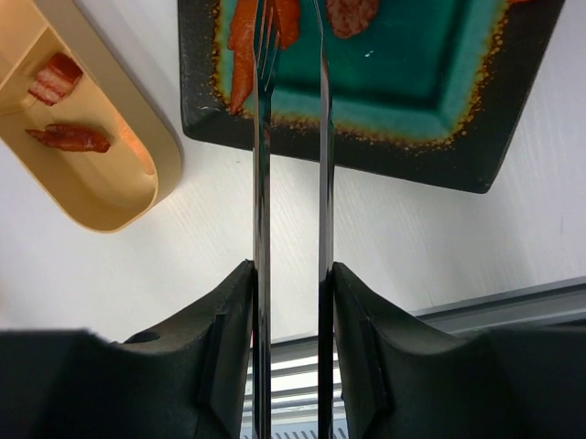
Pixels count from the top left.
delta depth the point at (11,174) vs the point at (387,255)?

47 millimetres.

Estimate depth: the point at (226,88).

236 millimetres.

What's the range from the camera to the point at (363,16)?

203 millimetres.

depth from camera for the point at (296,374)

362 millimetres.

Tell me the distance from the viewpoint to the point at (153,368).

46 millimetres.

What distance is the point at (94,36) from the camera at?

245 millimetres.

